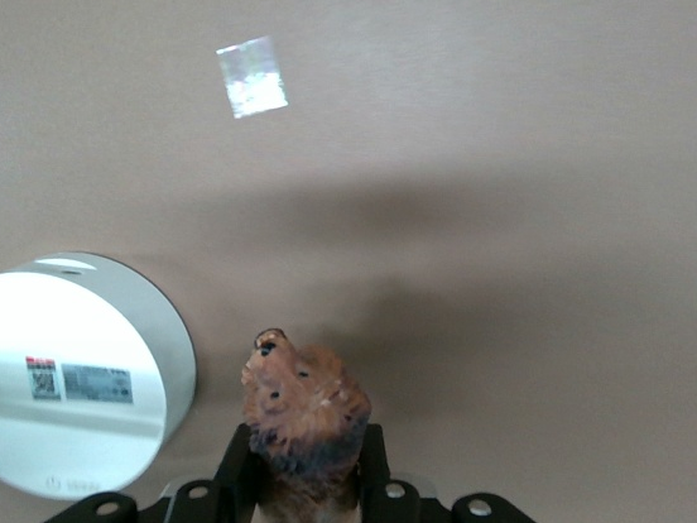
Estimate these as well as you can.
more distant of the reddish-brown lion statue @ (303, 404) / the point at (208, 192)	The point at (208, 192)
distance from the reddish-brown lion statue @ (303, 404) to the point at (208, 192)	13.4 cm
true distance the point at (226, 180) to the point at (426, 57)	10.4 cm
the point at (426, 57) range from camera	21.1 cm
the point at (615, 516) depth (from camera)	26.0 cm
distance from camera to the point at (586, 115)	21.2 cm
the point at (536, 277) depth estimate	23.1 cm
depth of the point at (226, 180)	22.9 cm
